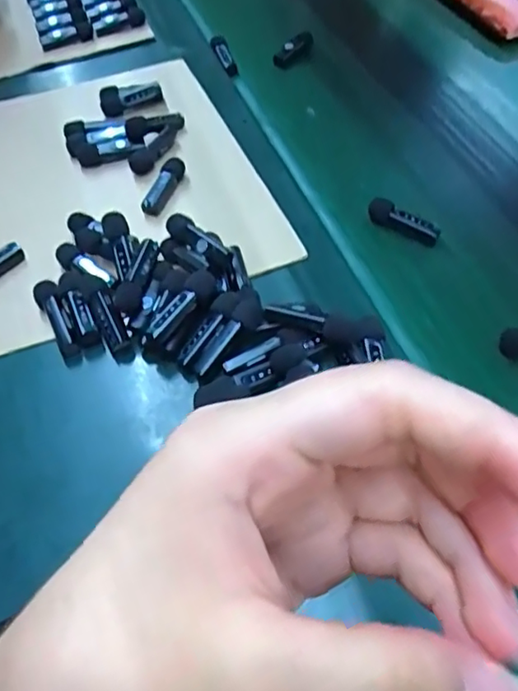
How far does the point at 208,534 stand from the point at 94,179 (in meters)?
0.511

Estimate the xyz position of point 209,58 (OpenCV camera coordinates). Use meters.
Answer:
(-0.056, -0.321, 0.639)

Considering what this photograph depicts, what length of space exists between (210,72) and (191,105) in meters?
0.066

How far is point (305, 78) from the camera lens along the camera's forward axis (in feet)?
2.133

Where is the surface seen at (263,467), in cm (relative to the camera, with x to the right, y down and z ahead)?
(0.1, 2.2, 10.4)

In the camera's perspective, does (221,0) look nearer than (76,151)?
No

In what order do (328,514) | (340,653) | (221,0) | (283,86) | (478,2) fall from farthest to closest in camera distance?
1. (221,0)
2. (478,2)
3. (283,86)
4. (328,514)
5. (340,653)

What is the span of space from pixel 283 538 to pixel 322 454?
3.1 cm

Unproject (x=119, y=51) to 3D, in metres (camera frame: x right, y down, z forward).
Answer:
(-0.172, -0.362, 0.700)

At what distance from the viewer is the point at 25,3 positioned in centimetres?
75.5

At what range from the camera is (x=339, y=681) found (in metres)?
0.096

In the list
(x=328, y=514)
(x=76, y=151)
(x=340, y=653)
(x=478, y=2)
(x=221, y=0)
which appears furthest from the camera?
(x=221, y=0)

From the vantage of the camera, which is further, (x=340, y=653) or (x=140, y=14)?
(x=140, y=14)

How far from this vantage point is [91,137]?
55.1 centimetres

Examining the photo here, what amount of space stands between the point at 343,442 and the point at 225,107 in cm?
58.3

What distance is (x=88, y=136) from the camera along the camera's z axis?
55.1 cm

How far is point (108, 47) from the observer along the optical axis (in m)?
0.703

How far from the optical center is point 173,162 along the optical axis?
0.516 meters

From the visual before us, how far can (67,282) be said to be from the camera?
43.0cm

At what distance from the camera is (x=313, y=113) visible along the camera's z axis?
0.611 m

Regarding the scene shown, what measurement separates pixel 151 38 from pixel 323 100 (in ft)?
0.816

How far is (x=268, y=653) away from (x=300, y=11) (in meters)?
1.392

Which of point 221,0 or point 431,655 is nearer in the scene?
point 431,655
